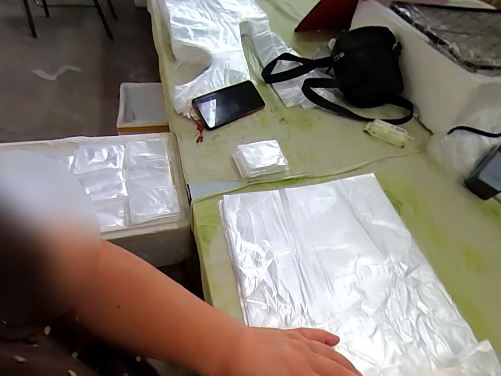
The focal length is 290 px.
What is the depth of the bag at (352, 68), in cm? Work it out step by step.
Endpoints: (261, 75), (401, 75)
Actual size ≈ 34.6 cm
Apparent size = 401 - 261 = 140 px
Depth = focal length * actual size / apparent size = 290 * 34.6 / 140 = 71.7 cm
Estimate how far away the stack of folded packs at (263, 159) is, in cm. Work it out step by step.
Endpoints: (235, 163), (282, 152)
Actual size ≈ 9.4 cm
Apparent size = sqrt((282 - 235)^2 + (163 - 152)^2) = 48 px
Depth = focal length * actual size / apparent size = 290 * 9.4 / 48 = 56.8 cm
